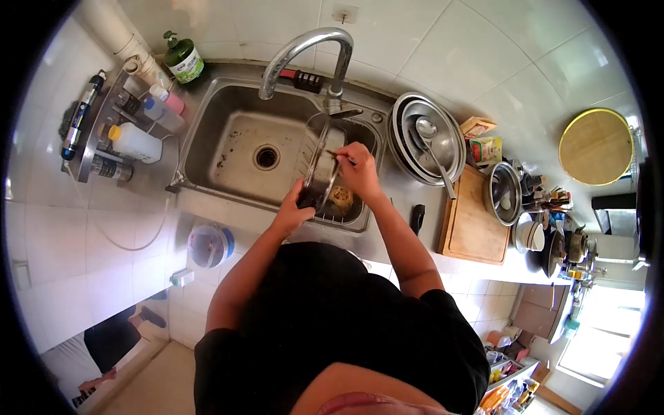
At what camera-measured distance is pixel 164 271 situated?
41.42 inches

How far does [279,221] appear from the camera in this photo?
0.43m

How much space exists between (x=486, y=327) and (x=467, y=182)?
2207 mm

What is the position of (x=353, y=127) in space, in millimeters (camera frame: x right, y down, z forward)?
(106, -359, 830)

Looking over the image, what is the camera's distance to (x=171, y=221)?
110.6 cm

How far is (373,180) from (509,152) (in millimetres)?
800

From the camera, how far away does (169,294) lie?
1.32m

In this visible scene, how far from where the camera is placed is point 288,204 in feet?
1.45

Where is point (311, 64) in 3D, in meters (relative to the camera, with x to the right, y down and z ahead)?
(-0.053, -0.474, 0.547)

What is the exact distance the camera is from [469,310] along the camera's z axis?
5.419 ft

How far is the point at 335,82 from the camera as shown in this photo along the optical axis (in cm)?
47.7

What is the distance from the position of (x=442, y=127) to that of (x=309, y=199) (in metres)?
0.51

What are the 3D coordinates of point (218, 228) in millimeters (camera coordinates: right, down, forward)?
(-635, 87, 1107)

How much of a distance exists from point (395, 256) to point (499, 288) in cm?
234.5

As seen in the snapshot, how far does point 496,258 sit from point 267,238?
869mm

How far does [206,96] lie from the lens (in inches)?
22.83

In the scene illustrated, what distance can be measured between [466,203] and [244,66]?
0.97 meters

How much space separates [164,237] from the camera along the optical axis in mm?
1032
